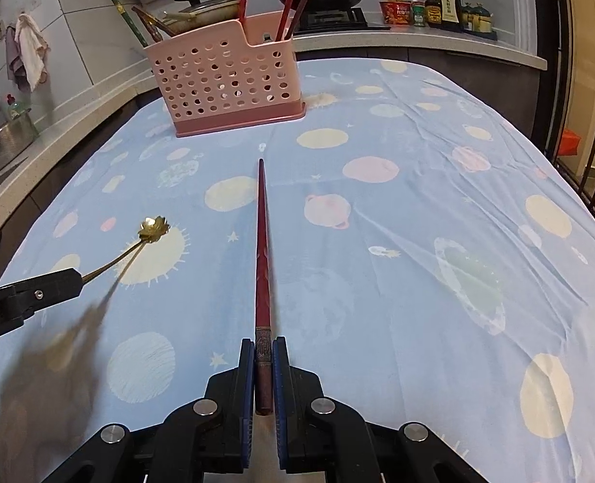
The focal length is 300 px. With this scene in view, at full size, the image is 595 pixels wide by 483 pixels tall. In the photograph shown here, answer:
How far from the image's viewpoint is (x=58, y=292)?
0.13 m

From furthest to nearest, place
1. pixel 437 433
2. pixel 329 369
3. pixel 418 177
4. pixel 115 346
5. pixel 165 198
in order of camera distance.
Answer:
pixel 165 198, pixel 418 177, pixel 115 346, pixel 329 369, pixel 437 433

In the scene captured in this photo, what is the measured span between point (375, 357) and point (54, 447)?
198 millimetres

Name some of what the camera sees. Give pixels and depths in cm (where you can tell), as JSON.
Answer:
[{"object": "metal pot", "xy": [5, 143]}, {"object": "dark red chopstick", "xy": [261, 250]}, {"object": "pink perforated utensil holder", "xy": [226, 78], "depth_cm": 32.4}, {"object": "spoon", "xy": [147, 239], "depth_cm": 22.5}]

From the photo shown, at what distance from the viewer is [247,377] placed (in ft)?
0.28

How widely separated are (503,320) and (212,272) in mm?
183

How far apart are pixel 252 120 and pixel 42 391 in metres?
0.37

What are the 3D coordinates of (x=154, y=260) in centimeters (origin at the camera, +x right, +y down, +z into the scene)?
(-10.7, 1.2, 20.8)

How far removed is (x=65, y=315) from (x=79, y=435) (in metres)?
0.11

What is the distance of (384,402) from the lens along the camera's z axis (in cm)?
11.8

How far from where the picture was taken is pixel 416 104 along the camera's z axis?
0.36 meters

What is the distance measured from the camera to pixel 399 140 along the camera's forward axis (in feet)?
0.94

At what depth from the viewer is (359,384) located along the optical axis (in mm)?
126

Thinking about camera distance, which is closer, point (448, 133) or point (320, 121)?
point (448, 133)

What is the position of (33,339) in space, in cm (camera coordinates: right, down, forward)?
(-21.6, 7.5, 16.4)

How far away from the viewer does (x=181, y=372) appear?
14.0cm

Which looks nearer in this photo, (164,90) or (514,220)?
(514,220)

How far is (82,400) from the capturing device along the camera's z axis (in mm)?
128
